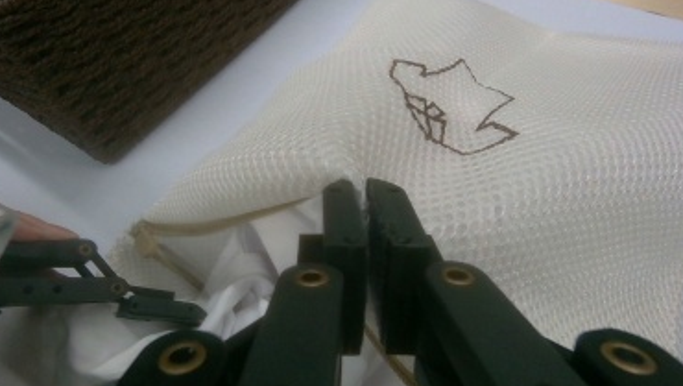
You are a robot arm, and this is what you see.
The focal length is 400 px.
Question: Next: depth of the point at 211,61 minus depth of the point at 165,285. Use cm. Round it.
Answer: About 11 centimetres.

Question: The point at 168,298 is how far from the camera (cm)? Round it.
Answer: The camera is 18 centimetres from the point at 168,298.

Question: Measure how far the point at 165,285 and the point at 527,250 are from each other. Use cm. Round it.
Answer: Close to 16 centimetres.

Question: Say the depth of the point at 602,152. Use cm. Round it.
Answer: 14 centimetres from the camera.

Question: What's the camera depth reading for the point at 475,277 (cm)? Round it.
Answer: The depth is 7 centimetres.

Question: Give the 3D distance separating the point at 475,277 and the point at 602,152. Use cm. Round it.
Answer: That's roughly 10 centimetres.

Question: Quick sanity check: the point at 527,250 more than 20 centimetres out from the camera? (yes/no)
Answer: No

